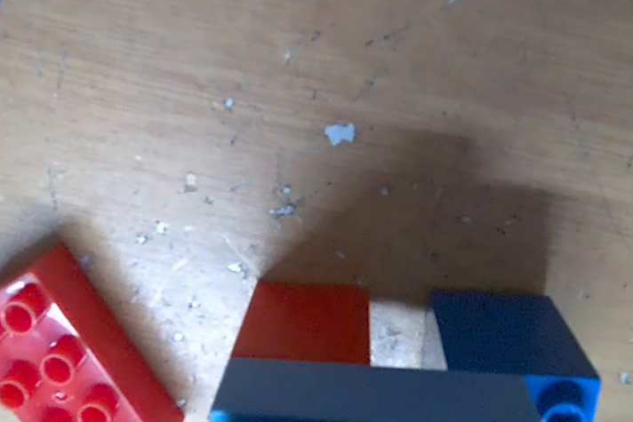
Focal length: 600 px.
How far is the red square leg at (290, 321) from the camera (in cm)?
14.6
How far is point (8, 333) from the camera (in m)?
0.160
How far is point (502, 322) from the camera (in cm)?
14.9
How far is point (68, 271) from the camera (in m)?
0.166
